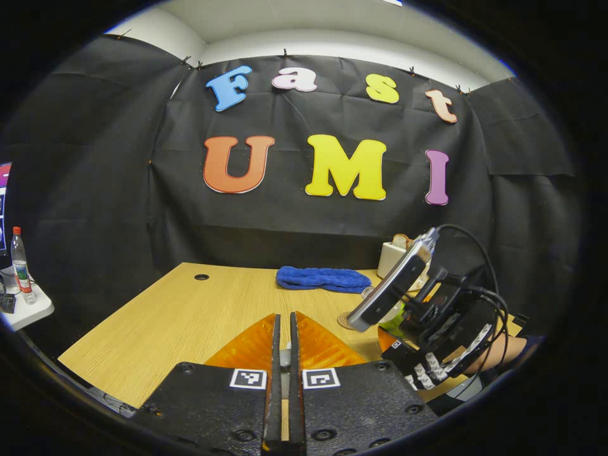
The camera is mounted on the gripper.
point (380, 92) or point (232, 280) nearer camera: Point (232, 280)
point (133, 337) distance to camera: 227 mm
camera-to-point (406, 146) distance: 760 mm
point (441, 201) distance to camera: 751 mm
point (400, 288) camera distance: 207 mm
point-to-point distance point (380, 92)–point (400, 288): 1070 mm
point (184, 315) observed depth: 370 mm
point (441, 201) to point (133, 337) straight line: 1146 mm
